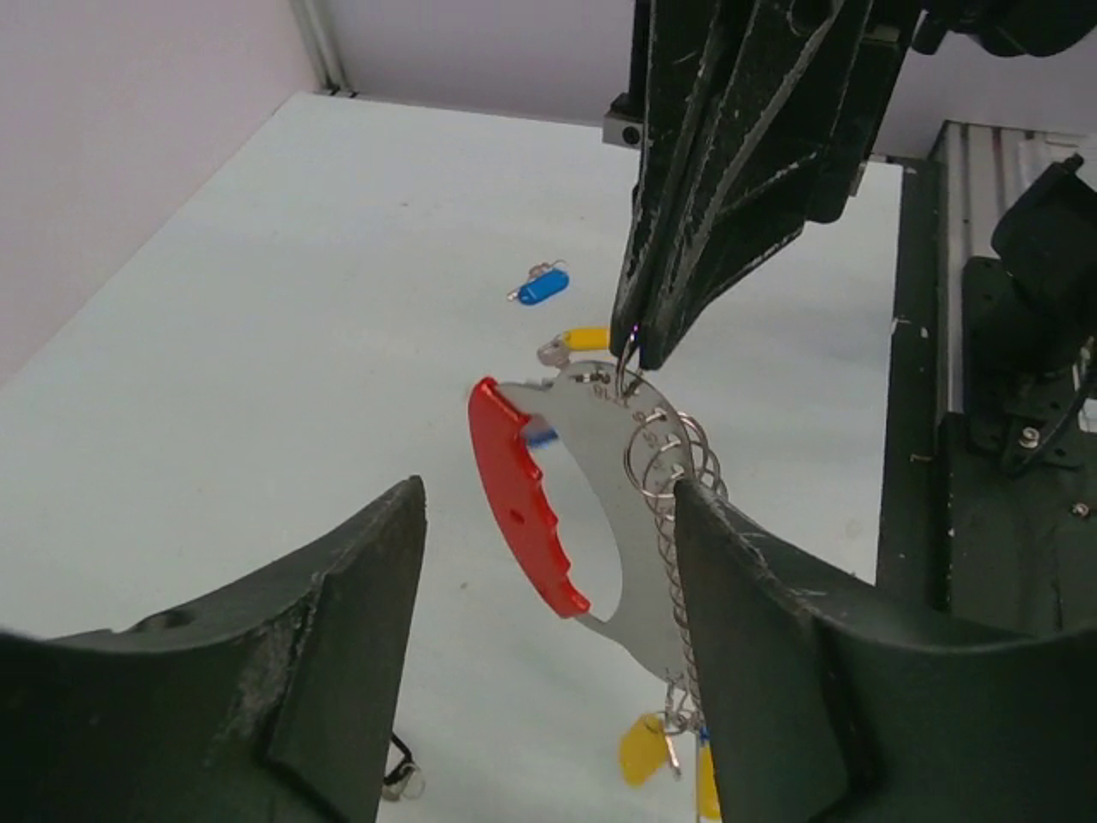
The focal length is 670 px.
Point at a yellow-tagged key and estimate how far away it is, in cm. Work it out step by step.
Position in the image: (641, 753)
Edges: (619, 750), (667, 750)
Apparent size = 667 - 619 = 48 px
Physical size: about 2.6 cm
Distance = focal length * physical size / apparent size = 670 * 2.6 / 48 = 36.3 cm
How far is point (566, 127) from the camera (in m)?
0.733
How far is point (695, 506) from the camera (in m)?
0.129
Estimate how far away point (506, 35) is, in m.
0.757
